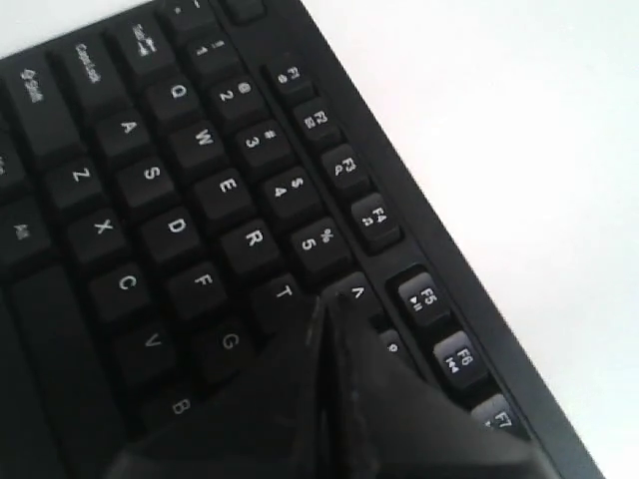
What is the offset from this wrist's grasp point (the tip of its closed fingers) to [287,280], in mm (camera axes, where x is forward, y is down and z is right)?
(26, -16, -11)

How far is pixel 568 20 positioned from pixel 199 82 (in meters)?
0.161

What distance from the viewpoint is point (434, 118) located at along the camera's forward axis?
0.195 m

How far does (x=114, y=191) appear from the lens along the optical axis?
0.154 meters

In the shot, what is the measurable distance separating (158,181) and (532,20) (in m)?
0.170

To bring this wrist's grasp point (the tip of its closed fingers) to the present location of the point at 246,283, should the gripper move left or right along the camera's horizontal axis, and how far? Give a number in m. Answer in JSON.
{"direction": "left", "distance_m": 0.023}

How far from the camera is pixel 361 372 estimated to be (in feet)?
0.262

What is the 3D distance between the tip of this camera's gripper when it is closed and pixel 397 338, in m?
0.030

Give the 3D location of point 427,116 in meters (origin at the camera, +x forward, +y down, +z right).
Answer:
(0.195, -0.041, 0.043)

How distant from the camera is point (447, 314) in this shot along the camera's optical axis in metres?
0.145

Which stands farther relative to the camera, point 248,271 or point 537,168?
point 537,168

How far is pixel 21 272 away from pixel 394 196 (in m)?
0.115

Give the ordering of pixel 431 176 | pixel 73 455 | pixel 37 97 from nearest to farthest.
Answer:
1. pixel 73 455
2. pixel 37 97
3. pixel 431 176

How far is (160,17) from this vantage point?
175 mm

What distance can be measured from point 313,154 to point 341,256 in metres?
0.036

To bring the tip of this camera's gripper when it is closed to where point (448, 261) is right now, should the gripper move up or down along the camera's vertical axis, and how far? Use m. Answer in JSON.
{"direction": "up", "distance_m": 0.021}

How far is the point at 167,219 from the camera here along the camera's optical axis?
0.150m

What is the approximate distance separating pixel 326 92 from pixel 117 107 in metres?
0.070

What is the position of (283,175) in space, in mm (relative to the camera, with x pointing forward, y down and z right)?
(156, -14, -11)

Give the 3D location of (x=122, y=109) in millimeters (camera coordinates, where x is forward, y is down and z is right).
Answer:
(163, -37, -65)

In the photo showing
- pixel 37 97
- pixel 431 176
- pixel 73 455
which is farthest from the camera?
pixel 431 176

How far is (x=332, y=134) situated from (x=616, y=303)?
0.116 metres

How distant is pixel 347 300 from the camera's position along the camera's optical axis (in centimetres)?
11.3

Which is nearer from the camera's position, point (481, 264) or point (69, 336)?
point (69, 336)

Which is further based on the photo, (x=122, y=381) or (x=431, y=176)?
(x=431, y=176)

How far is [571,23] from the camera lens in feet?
0.703

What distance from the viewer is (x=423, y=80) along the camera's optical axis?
200 millimetres
